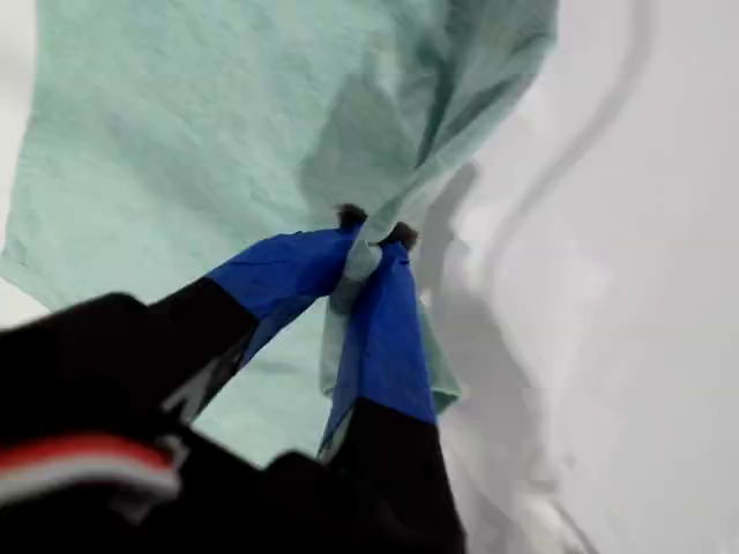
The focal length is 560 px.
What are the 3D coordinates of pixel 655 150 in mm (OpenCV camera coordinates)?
(103, -45, 203)

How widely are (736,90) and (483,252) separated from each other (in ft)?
0.334

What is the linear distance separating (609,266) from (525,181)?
0.151 feet

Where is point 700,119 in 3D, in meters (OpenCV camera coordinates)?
(0.114, -0.054, 0.195)

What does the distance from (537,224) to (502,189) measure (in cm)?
1.9

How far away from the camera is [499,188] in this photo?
227 millimetres

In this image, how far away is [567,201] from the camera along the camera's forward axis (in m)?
0.219

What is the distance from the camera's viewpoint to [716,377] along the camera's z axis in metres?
0.222

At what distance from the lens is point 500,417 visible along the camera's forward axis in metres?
0.261

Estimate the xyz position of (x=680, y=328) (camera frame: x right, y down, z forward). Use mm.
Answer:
(121, 20, 220)

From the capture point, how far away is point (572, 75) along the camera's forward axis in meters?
0.204

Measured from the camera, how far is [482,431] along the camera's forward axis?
0.875ft

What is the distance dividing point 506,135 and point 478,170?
0.055ft

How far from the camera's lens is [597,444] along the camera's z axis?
24.8 cm

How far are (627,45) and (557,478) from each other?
0.602 feet

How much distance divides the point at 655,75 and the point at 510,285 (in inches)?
3.64

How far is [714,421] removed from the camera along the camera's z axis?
0.748 feet

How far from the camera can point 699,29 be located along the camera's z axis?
7.37 inches
